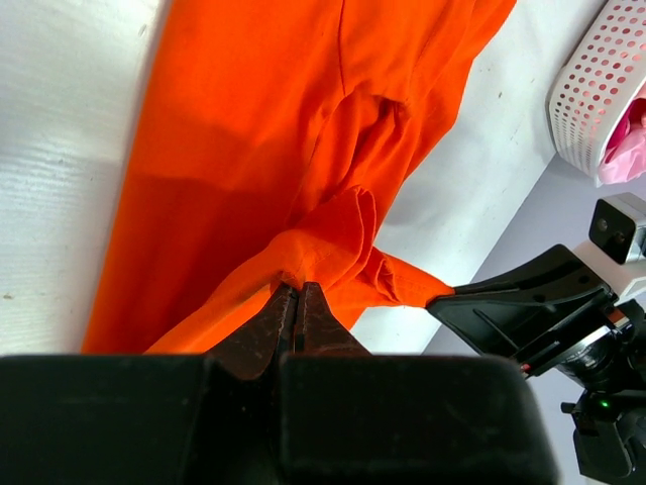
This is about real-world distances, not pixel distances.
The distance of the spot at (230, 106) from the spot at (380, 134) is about 116 mm.
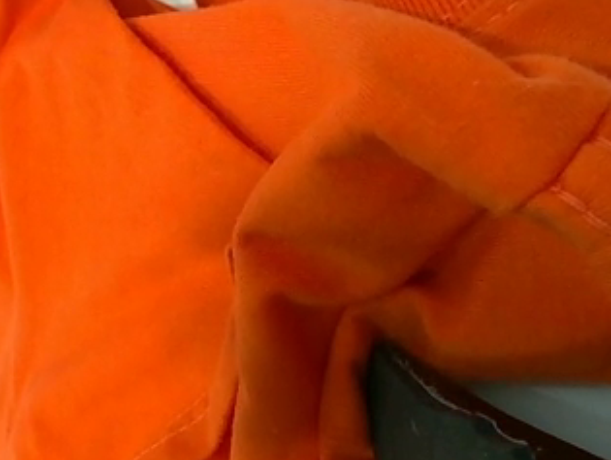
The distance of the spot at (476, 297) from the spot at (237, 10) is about 78 mm.
